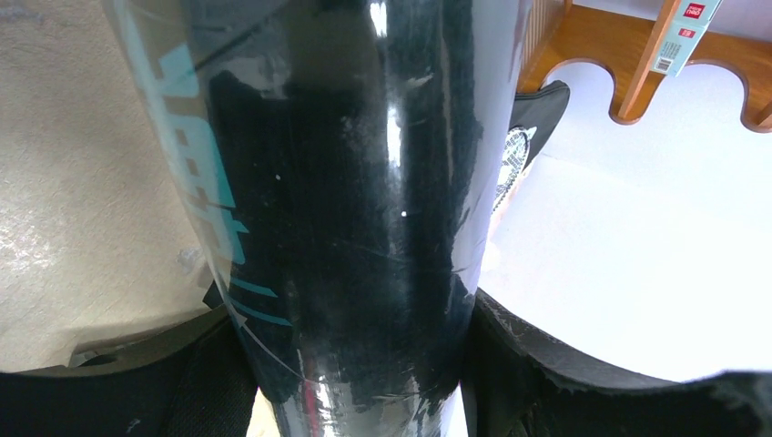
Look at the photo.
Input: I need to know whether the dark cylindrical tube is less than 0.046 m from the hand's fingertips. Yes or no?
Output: No.
